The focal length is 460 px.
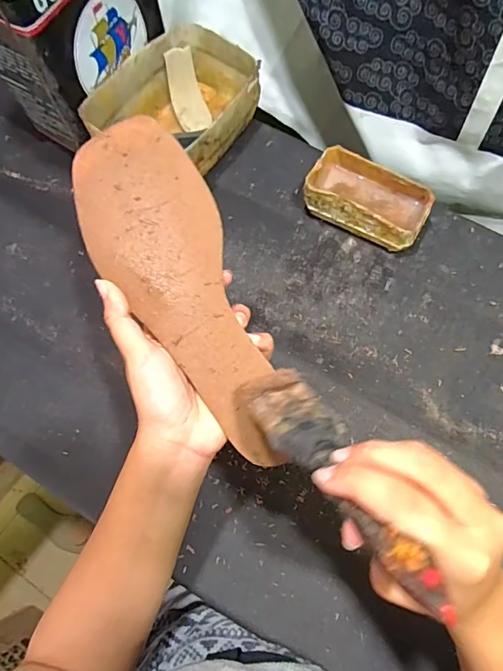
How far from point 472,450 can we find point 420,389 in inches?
3.07

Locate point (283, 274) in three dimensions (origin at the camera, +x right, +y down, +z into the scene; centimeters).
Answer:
(3.9, -6.5, 52.8)

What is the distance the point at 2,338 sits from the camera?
49.2 centimetres

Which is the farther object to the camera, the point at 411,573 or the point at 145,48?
the point at 145,48

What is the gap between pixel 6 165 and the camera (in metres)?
0.617

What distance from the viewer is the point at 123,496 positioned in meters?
0.312

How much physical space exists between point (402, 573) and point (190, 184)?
262 mm

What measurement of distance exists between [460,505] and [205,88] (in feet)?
1.829

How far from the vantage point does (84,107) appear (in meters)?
0.496

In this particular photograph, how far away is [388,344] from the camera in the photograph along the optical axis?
1.591ft

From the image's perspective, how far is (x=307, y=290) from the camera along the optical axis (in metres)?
0.517

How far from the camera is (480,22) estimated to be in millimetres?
483

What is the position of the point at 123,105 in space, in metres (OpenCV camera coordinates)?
(-0.135, -0.246, 0.540)

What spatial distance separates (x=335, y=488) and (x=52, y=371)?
360 millimetres

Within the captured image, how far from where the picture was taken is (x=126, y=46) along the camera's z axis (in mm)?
520

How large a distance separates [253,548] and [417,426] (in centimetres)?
19.0

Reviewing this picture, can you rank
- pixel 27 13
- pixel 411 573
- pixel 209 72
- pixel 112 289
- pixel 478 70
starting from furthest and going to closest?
pixel 209 72
pixel 478 70
pixel 27 13
pixel 112 289
pixel 411 573

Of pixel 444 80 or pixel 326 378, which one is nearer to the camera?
pixel 326 378

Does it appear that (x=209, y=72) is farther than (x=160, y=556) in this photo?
Yes

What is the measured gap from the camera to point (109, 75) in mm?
514

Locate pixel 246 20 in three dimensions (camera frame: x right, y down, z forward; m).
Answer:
(-0.002, -0.449, 0.714)

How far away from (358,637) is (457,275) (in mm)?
361

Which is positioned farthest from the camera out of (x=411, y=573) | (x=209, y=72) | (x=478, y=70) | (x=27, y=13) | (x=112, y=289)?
(x=209, y=72)
